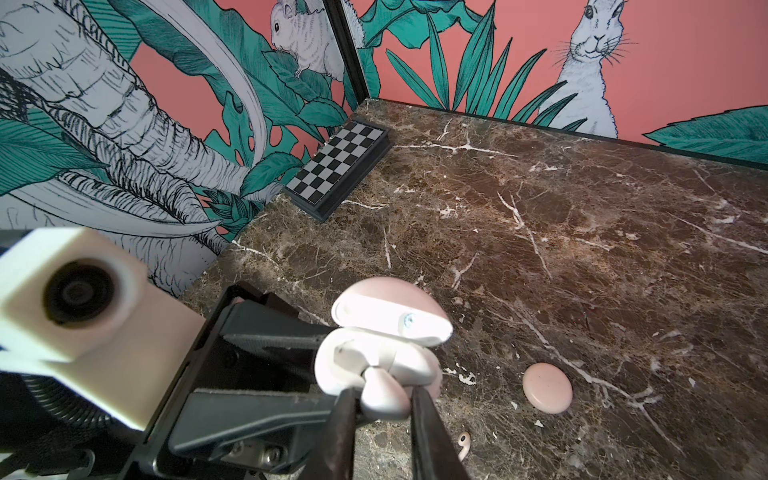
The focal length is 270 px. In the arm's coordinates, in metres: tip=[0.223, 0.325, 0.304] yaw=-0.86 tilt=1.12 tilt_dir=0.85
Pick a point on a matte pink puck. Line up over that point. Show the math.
Matte pink puck: at (546, 392)
Spot straight below the gripper: (379, 403)
Gap right in the picture ≈ 0.120 m
Gap up in the picture ≈ 0.039 m
Picture right, in the arm's axes = (cos(yaw), sin(yaw)) = (cos(-0.86), sin(-0.86)) = (0.652, -0.758)
Picture up, in the arm's axes = (-sin(yaw), cos(yaw)) = (0.758, 0.652)
Move = gap right × picture right + gap up × picture up = 0.120 × (0.652, -0.758) + 0.039 × (0.758, 0.652) = (0.108, -0.066) m
Goal = tip + move = (0.223, 0.325) + (0.108, -0.066) = (0.331, 0.259) m
Distance to move = √(0.108² + (-0.066)²) = 0.127 m
Lined up before the move (within 0.02 m)? 0.127 ≥ 0.02, so no
